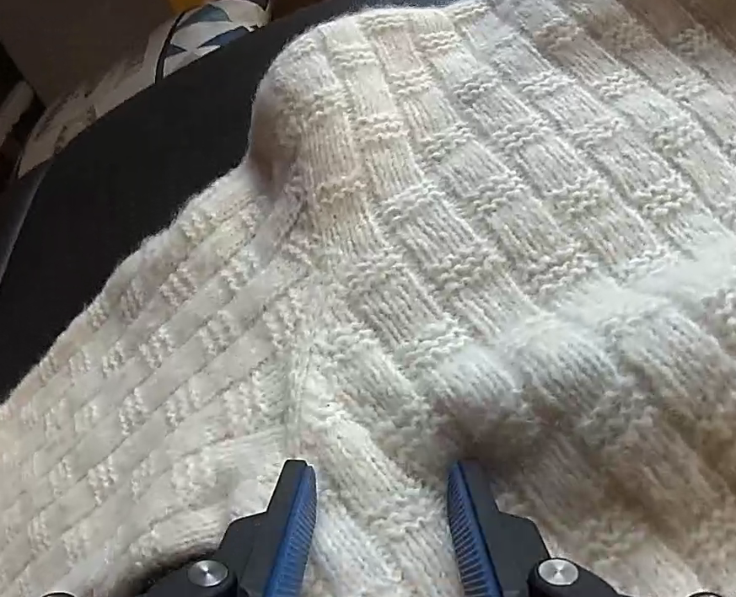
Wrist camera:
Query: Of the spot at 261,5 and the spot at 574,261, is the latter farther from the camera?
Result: No
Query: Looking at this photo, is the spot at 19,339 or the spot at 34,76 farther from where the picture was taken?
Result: spot at 34,76
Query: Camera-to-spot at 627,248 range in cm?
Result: 12.2
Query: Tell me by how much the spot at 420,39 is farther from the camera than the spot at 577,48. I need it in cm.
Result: 2.6
